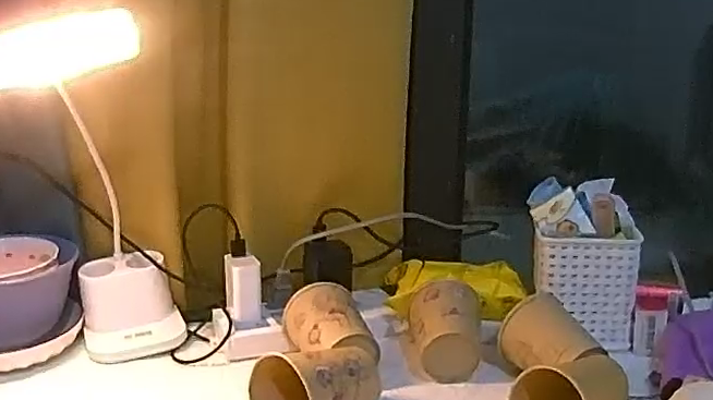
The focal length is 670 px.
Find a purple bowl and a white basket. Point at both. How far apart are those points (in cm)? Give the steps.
Purple bowl: at (16, 312), depth ≈ 53.2 cm
White basket: at (591, 273), depth ≈ 61.5 cm
Offset across the image ≈ 52.6 cm
Depth offset = 61.5 - 53.2 = 8.3 cm
Straight-line distance = √(offset across the image² + depth offset²) = √(52.6² + 8.3²) = 53.3 cm
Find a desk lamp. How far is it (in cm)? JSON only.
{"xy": [125, 292], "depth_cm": 59.5}
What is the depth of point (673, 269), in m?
0.612
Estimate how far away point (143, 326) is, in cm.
60.6
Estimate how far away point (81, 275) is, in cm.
59.1
